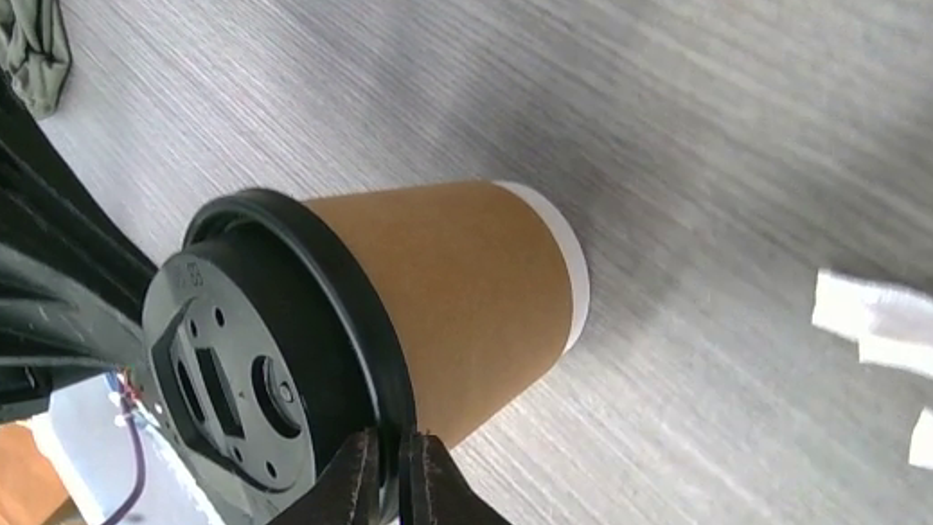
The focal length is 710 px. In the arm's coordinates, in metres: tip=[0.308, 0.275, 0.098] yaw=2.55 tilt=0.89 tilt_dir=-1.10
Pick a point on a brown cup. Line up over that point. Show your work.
Brown cup: at (473, 265)
Spot straight below the gripper: (481, 404)
Error right in the image ≈ -0.016 m
Error up in the image ≈ 0.027 m
Image right, in the arm's axes = (cos(yaw), sin(yaw)) = (cos(2.55), sin(2.55)) = (-0.830, 0.558)
Image up, in the arm's axes = (-sin(yaw), cos(yaw)) = (-0.558, -0.830)
Move = error right · image right + error up · image up = -0.016 · (-0.830, 0.558) + 0.027 · (-0.558, -0.830) = (-0.002, -0.031) m
Goal = tip + move = (0.308, 0.275) + (-0.002, -0.031) = (0.306, 0.244) m
Length of the move = √((-0.002)² + (-0.031)²) = 0.031 m
Lined up before moving (within 0.02 m)? 0.031 ≥ 0.02, so no
